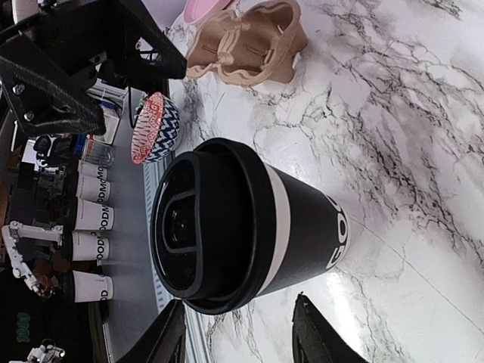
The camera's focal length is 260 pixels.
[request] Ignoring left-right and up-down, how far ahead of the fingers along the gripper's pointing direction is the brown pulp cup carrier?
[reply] around 252 mm
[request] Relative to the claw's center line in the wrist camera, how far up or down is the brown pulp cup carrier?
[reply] up: 102 mm
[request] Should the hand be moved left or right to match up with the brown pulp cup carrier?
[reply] right
